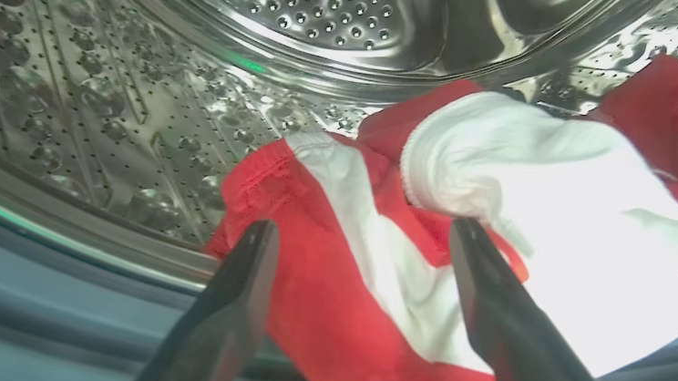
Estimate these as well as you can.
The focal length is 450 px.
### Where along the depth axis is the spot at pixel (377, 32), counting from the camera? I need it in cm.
36.7 cm

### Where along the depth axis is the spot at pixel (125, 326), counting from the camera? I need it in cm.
17.2 cm

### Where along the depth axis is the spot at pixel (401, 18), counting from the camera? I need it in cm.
36.0 cm

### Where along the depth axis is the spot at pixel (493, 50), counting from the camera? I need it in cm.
35.1 cm

